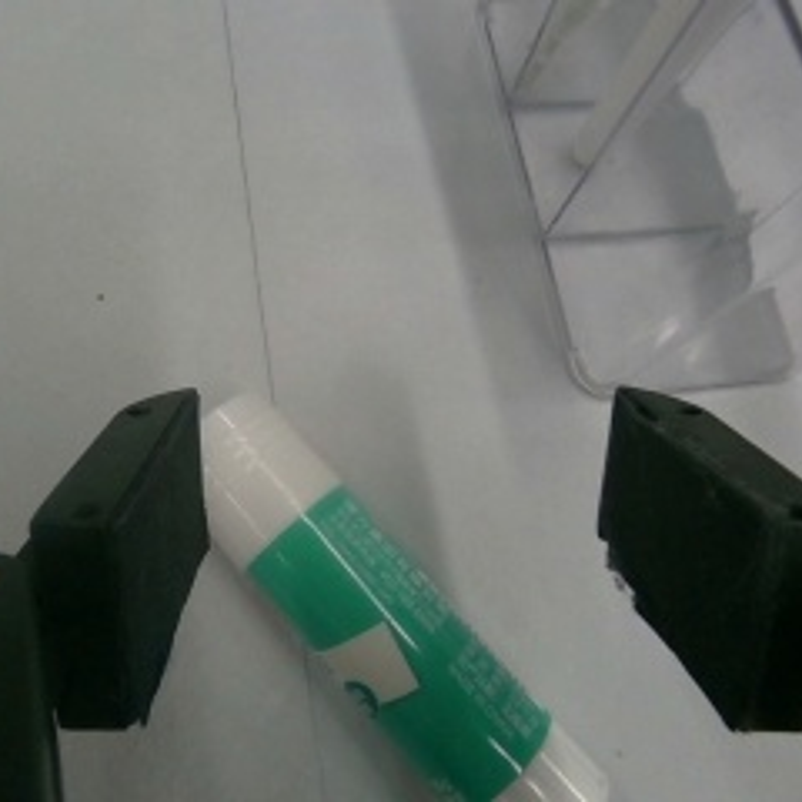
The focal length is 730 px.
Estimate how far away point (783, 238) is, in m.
0.105
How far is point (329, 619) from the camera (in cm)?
12.7
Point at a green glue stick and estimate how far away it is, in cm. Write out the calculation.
Location: (416, 670)
Edge pixels: (336, 671), (433, 584)
Apparent size = sqrt((433 - 336)**2 + (671 - 584)**2) = 130 px
Real size ~ 2.3 cm
Depth = focal length * real size / apparent size = 730 * 2.3 / 130 = 12.9 cm
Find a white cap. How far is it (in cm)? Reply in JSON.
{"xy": [269, 476], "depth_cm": 13.2}
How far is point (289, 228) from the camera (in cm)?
17.6
